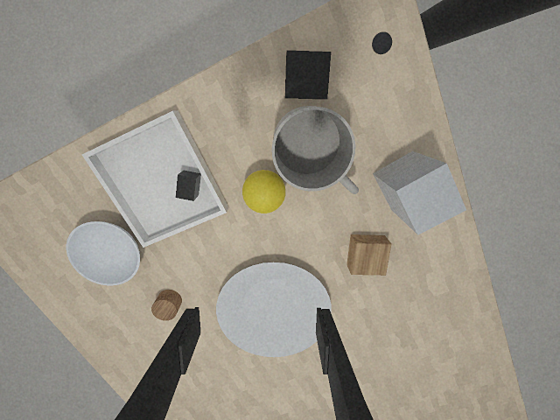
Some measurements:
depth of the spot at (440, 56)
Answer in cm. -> 106.0
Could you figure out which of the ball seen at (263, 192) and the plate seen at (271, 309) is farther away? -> plate
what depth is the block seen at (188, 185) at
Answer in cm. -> 37.8
